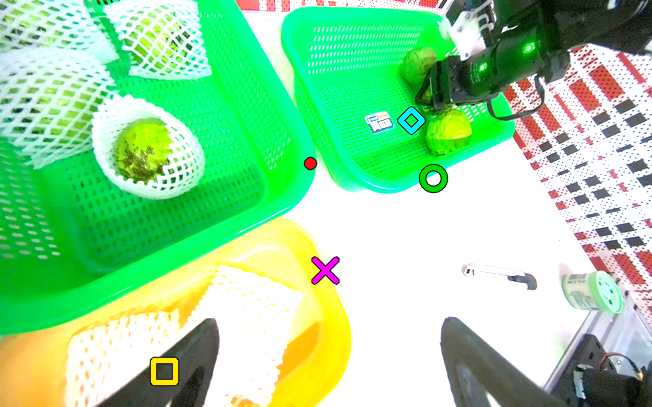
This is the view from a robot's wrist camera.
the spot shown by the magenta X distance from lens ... 23.6 cm
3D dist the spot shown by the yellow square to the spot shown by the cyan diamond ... 47.6 cm
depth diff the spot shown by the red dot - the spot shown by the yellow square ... 16.7 cm
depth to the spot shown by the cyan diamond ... 44.8 cm
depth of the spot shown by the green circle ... 42.6 cm
